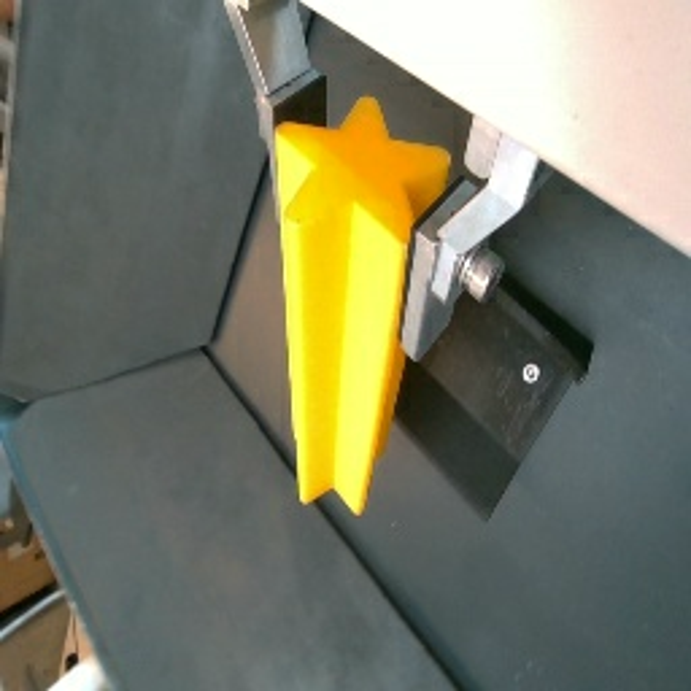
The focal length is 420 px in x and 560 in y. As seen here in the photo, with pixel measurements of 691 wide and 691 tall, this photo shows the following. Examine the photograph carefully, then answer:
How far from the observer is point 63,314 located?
0.43 m

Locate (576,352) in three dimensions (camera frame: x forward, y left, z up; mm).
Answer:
(231, -132, -3)

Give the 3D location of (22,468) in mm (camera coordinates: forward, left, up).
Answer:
(437, 330, -97)

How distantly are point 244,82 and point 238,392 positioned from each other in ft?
0.75

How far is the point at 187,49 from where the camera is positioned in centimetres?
34.9

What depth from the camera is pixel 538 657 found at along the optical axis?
12.13 inches

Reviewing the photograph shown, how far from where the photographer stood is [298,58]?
0.13m

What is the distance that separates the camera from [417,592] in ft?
1.18

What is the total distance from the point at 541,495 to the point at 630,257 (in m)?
0.13

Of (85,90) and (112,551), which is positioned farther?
(112,551)

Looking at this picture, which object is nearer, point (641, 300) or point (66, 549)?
point (641, 300)

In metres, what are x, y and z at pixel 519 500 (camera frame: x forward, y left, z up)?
(0.304, -0.132, -0.085)

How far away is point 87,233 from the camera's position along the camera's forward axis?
40.2 cm

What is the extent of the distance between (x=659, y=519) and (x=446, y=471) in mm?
129

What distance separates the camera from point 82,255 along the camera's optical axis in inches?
16.14

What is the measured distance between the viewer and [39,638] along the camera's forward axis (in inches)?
83.51

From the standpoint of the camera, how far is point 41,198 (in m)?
0.39

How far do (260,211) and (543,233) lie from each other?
25.2 centimetres

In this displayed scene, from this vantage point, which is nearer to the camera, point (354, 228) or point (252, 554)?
point (354, 228)

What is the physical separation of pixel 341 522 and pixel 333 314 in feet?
0.94

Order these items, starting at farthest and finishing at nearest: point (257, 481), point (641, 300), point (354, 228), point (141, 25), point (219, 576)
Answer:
point (257, 481) → point (219, 576) → point (141, 25) → point (641, 300) → point (354, 228)

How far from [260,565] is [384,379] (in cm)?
28.5

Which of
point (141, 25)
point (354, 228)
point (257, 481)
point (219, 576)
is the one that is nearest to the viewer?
point (354, 228)
